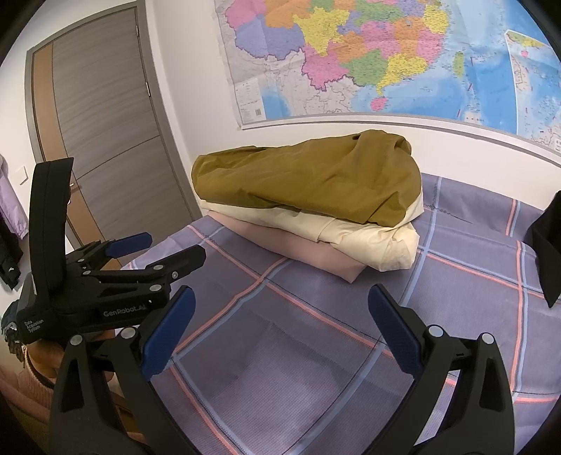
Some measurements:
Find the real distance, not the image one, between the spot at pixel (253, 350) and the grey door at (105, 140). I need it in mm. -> 1350 millimeters.
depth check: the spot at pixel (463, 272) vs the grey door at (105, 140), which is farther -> The grey door at (105, 140).
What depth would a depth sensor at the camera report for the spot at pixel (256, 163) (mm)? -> 369 millimeters.
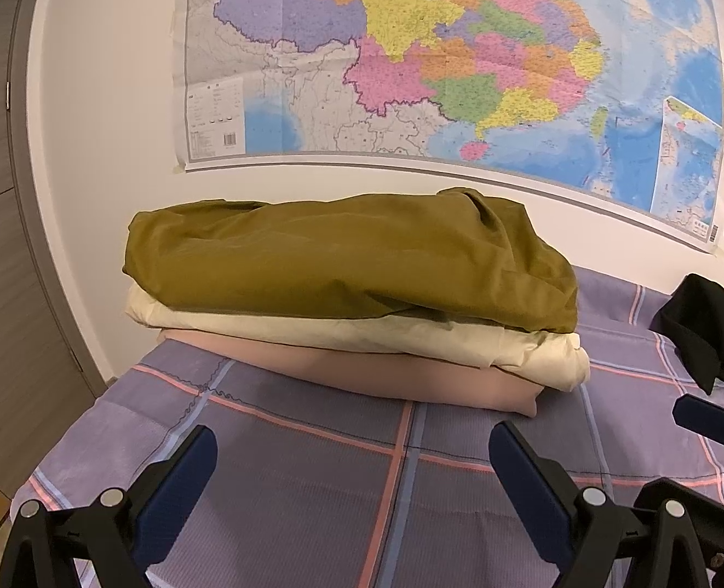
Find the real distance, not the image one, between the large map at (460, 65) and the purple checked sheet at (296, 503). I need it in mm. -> 468 millimeters.
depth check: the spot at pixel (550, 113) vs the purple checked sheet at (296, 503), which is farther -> The spot at pixel (550, 113).
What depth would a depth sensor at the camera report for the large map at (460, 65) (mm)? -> 337 millimeters.
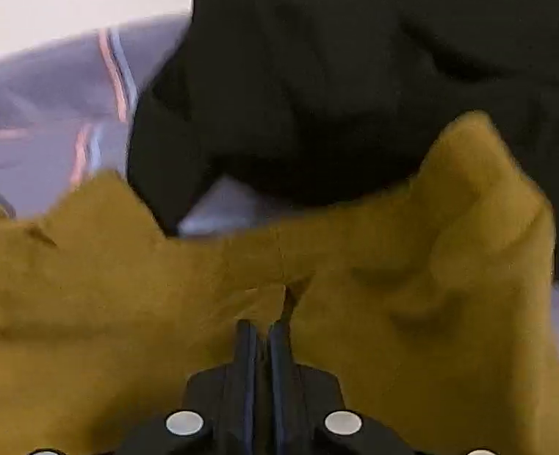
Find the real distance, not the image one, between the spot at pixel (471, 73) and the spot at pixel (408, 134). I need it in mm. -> 62 millimeters.
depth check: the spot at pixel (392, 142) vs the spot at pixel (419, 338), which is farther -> The spot at pixel (392, 142).
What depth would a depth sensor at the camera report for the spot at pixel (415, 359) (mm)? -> 122 millimeters.
